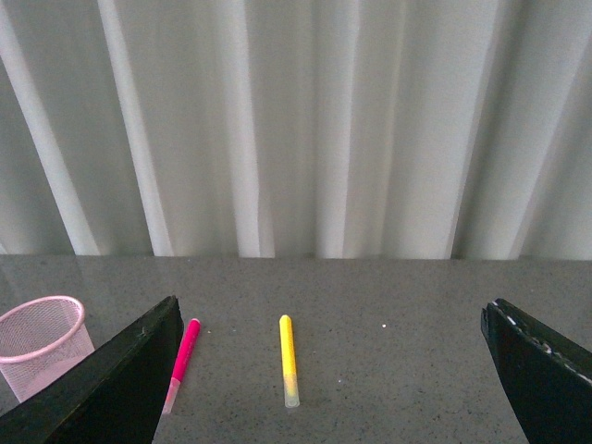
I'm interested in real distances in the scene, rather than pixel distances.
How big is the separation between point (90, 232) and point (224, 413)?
1.366ft

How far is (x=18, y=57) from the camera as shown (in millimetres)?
478

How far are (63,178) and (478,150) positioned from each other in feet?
2.12

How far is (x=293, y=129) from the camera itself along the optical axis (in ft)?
1.87

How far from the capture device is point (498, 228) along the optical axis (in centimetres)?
61.5

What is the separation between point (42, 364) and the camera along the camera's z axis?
1.107 ft

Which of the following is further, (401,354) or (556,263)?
(556,263)

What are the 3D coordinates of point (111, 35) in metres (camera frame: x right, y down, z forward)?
(-0.234, -0.241, 0.461)

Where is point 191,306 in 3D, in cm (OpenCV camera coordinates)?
(-15.4, 11.7, 53.7)

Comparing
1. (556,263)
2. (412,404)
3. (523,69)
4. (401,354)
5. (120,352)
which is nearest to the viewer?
(120,352)

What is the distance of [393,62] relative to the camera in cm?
51.5

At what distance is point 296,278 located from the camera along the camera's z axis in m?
0.59

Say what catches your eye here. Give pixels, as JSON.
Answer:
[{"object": "pink pen", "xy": [182, 363]}, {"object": "cup", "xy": [42, 345]}]

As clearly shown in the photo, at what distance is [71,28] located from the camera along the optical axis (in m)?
0.50

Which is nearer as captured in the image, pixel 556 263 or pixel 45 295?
pixel 45 295

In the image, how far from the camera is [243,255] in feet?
2.20

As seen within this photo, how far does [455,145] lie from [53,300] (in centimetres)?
55.4

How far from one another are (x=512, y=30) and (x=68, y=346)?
64.5 centimetres
